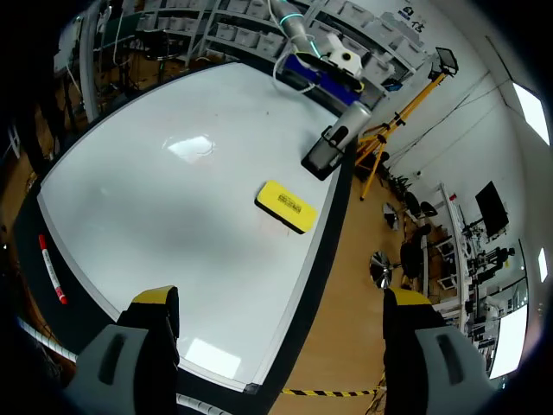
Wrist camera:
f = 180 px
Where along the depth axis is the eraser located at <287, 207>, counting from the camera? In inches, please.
Approx. 12.5 inches.
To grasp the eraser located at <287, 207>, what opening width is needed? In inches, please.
Approx. 2.1 inches.
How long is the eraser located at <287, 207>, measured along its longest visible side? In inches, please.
Approx. 4.5 inches.
